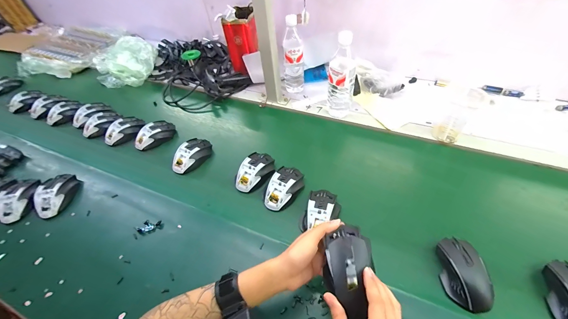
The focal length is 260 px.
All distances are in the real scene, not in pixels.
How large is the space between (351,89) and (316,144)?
19.6 cm

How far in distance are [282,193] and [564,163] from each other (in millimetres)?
649

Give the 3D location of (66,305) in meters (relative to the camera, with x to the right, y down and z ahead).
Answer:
(-0.393, 0.265, 0.465)

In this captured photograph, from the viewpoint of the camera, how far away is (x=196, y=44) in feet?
3.393

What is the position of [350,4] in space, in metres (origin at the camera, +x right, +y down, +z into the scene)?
(0.201, -0.470, 0.777)

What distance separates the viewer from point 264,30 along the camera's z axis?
0.662 meters

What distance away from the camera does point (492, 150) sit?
0.628m

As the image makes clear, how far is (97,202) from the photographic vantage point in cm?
61.2

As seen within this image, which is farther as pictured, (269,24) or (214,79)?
(214,79)

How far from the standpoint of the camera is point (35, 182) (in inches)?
24.82

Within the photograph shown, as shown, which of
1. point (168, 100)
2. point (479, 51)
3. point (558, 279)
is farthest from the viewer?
point (168, 100)

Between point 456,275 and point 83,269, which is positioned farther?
point 83,269

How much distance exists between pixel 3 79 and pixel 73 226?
0.899m

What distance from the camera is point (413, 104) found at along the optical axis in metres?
0.763

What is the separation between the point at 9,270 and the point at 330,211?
0.654 meters

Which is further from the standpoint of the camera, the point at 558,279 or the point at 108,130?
the point at 108,130

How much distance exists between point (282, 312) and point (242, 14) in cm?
90.0

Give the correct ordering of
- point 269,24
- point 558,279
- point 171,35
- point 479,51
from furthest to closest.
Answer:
1. point 171,35
2. point 479,51
3. point 269,24
4. point 558,279

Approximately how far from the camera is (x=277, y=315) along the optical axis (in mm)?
424

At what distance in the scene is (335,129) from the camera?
2.574ft

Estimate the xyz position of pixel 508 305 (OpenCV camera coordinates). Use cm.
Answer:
(37.7, 24.4, 42.3)

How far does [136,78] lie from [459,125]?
104.2cm

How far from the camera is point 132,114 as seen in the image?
0.900 metres
